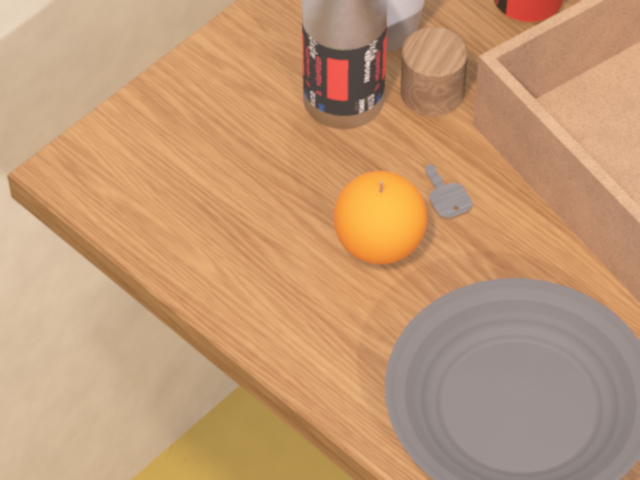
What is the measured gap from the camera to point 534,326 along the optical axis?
1424 millimetres

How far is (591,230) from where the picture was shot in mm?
1456

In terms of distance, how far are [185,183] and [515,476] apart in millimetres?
324

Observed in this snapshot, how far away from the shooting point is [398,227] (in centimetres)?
142.4

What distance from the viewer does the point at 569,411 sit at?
1391mm

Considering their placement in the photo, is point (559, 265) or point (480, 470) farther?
point (559, 265)

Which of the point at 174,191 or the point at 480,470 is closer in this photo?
the point at 480,470

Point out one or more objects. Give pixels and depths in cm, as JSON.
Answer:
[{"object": "plate", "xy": [516, 385], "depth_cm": 140.3}]

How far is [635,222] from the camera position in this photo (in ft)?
4.582

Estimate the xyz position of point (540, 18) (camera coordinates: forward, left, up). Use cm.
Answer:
(158.7, -16.3, 16.4)

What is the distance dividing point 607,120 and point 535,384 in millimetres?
233

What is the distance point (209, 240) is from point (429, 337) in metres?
0.175

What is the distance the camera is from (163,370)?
2.249 m

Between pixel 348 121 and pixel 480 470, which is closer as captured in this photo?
pixel 480 470

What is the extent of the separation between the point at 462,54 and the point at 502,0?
0.090 m

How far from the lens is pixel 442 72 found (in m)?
1.506

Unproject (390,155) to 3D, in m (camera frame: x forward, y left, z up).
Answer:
(1.521, -0.050, 0.060)

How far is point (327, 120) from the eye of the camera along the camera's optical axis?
1531mm
